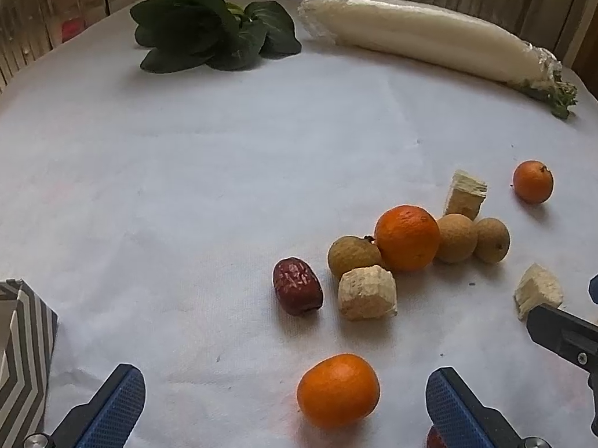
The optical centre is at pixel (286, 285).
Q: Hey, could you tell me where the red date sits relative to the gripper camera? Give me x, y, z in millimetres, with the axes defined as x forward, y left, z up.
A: (156, -5, -4)
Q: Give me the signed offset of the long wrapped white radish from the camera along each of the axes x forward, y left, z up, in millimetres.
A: (291, -150, 245)
